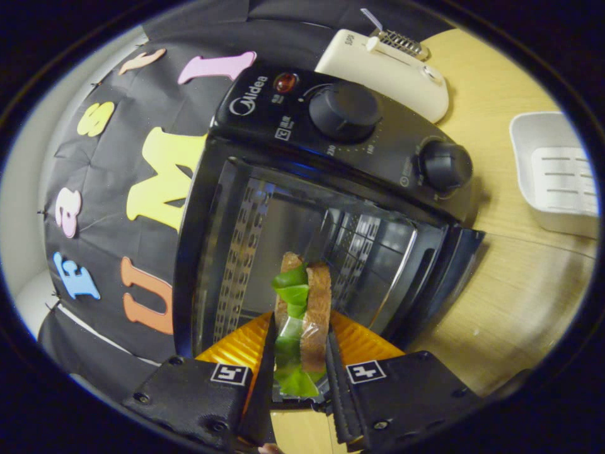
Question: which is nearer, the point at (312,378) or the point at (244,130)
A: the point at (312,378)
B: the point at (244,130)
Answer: B

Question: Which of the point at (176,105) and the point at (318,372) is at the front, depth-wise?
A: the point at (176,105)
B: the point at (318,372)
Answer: B

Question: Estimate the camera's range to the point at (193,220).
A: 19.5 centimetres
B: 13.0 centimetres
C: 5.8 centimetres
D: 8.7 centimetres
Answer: D

